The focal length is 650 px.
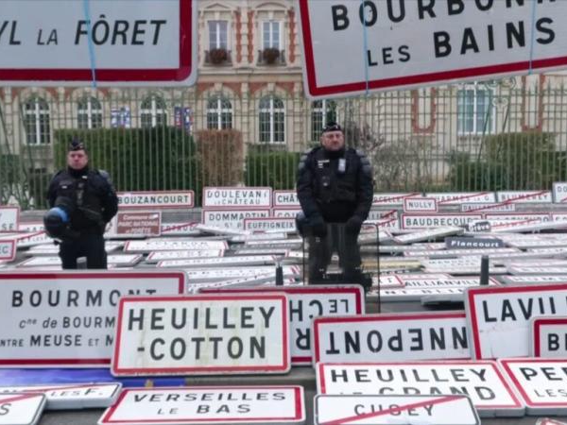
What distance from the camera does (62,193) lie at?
6395mm

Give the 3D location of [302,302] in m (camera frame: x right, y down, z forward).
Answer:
(0.13, 0.60, 4.29)

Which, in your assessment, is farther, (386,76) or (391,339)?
(391,339)

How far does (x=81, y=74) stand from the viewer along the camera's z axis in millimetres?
3129

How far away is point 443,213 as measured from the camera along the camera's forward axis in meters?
12.3

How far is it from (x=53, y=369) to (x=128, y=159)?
11.8 metres

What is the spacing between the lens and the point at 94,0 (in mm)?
3032

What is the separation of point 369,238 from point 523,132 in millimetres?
11478

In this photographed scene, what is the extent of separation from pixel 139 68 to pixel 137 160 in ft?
41.5

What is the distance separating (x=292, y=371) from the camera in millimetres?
4004

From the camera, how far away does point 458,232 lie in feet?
36.1

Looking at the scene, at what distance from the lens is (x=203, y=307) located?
4003 millimetres

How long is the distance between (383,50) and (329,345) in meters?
1.81

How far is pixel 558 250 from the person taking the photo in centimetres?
904

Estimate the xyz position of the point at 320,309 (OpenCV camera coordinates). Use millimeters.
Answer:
(247, 641, 4274)

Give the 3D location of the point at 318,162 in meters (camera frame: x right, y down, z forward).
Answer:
(0.35, -0.48, 6.31)

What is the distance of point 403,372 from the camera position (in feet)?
11.9

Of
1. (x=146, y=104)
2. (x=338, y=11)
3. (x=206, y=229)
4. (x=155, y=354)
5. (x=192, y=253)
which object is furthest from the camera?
(x=146, y=104)

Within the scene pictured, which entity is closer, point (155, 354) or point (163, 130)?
point (155, 354)

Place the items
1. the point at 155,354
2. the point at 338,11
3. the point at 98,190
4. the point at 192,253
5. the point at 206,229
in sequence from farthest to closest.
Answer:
the point at 206,229
the point at 192,253
the point at 98,190
the point at 155,354
the point at 338,11

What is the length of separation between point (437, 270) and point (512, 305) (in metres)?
3.57

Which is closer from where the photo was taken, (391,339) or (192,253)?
(391,339)

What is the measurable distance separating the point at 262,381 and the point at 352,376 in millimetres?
568
